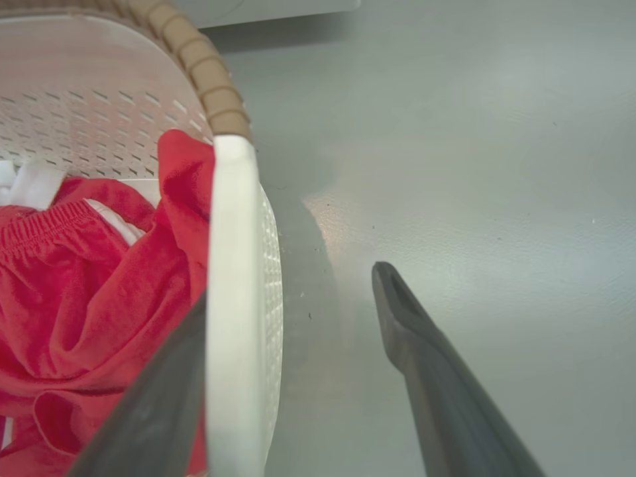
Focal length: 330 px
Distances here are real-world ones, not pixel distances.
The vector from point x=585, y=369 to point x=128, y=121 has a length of twenty-nine centimetres.
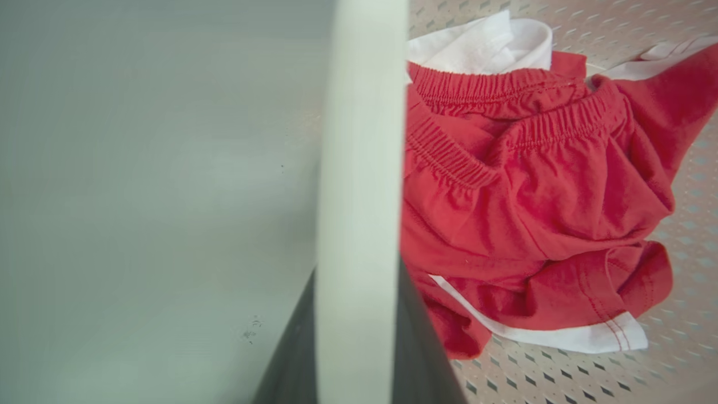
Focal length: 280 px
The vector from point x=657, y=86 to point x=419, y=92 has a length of seventeen centimetres.
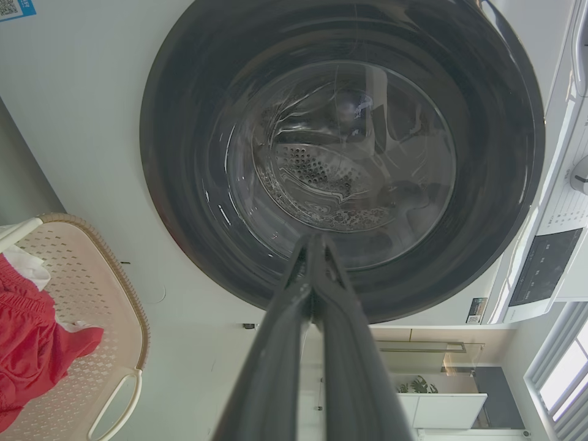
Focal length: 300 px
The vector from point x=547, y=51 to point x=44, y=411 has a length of seventy-seven centimetres.
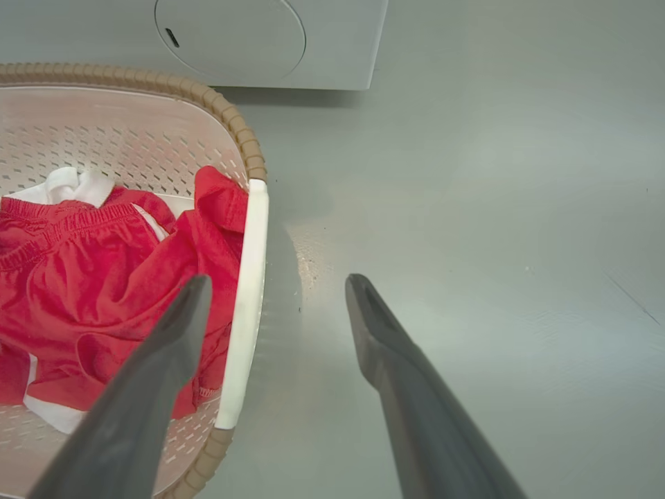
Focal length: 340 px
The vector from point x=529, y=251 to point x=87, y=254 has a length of thirty-five centimetres.
